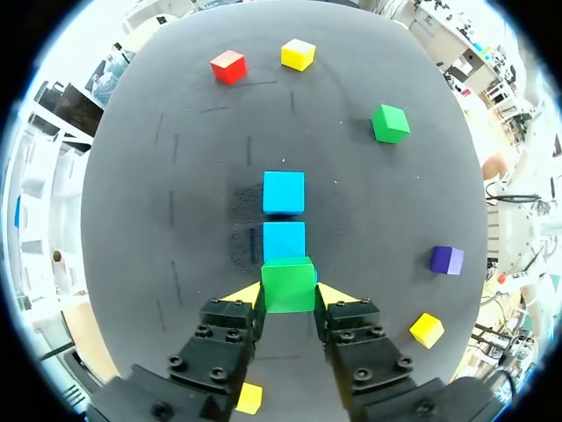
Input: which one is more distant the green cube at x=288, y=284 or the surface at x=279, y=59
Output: The surface at x=279, y=59 sits farther back.
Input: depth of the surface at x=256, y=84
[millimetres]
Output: Somewhere near 175 mm.
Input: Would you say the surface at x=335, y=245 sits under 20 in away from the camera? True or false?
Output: True
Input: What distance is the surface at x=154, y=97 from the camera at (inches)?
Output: 6.7 in, roughly.
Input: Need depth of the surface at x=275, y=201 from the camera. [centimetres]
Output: Looks like 13.4 cm.
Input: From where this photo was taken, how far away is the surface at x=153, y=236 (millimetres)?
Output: I'd say 155 mm.
